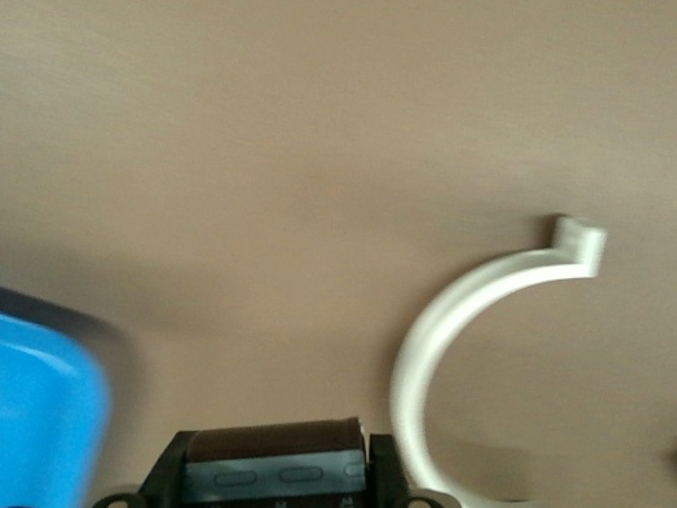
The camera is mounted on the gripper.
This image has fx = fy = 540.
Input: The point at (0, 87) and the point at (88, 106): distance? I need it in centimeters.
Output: Roughly 4.0 centimeters.
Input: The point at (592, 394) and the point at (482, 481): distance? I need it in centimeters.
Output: Roughly 8.2 centimeters.
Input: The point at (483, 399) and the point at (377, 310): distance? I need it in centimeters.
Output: Roughly 8.3 centimeters.
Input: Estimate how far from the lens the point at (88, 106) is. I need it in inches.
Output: Roughly 9.8 inches.
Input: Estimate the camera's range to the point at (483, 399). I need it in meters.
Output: Roughly 0.303 meters.
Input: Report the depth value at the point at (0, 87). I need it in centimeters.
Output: Roughly 24.4 centimeters.
